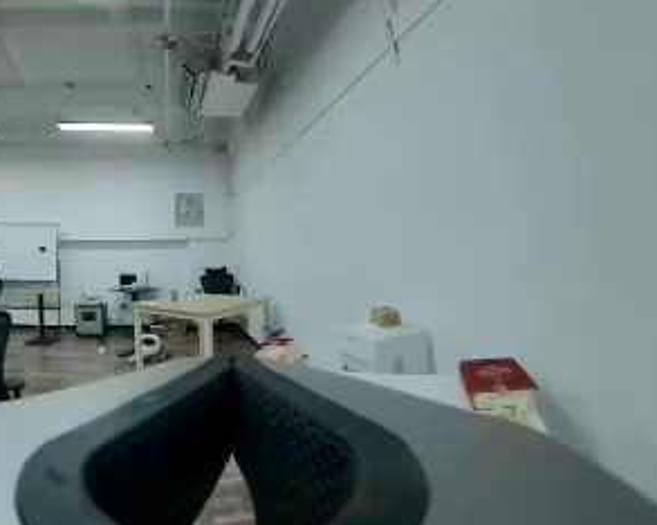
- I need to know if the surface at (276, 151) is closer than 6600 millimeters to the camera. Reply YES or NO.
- YES
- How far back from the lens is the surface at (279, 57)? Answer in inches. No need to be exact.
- 116 inches
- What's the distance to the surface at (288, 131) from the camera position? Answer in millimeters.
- 2973 millimeters
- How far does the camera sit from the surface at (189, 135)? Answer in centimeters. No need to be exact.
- 504 centimeters
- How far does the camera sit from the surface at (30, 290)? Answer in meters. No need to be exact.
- 4.25 meters
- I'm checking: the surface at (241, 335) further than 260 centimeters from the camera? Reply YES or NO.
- YES
